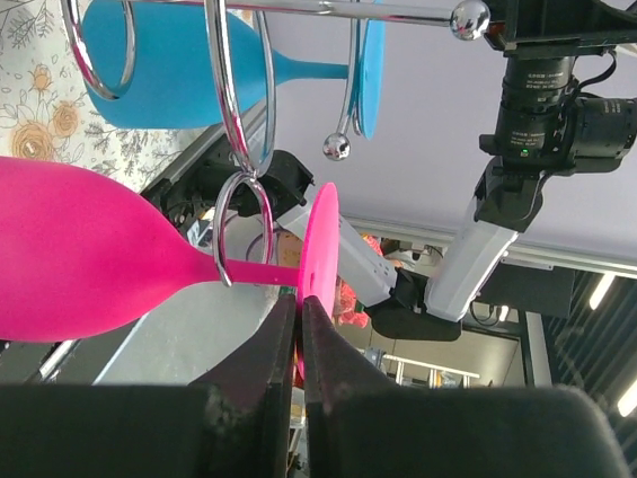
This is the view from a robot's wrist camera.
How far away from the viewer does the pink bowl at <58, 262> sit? The depth is 5.9 in.
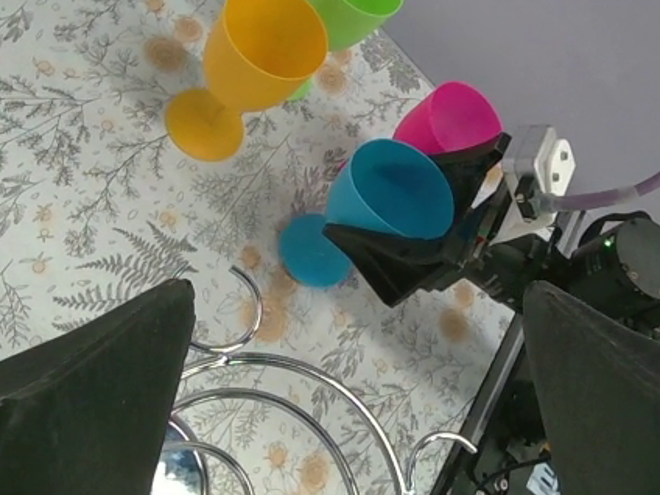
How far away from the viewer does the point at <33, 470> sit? The depth is 3.3 in.
